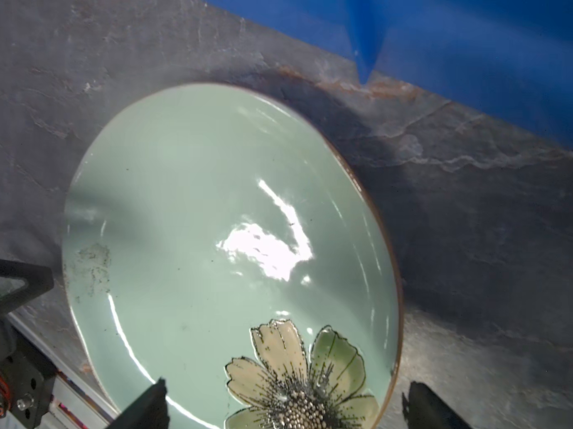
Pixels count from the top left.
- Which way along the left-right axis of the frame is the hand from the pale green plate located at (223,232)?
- Right.
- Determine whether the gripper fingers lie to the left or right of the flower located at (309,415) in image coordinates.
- Left.
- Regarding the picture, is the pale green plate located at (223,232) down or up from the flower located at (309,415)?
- Up.
